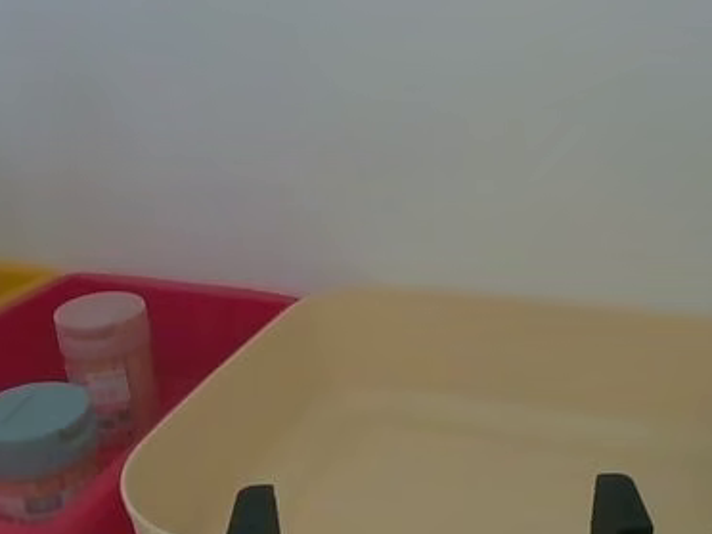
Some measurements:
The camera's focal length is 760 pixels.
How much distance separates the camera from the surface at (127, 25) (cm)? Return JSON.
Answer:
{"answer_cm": 48.0}
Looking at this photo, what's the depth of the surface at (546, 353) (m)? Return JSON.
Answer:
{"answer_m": 0.445}
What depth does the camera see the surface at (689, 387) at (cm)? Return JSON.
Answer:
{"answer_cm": 41.8}
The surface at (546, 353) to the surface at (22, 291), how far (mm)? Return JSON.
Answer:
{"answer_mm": 333}
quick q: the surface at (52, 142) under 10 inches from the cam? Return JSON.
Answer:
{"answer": false}
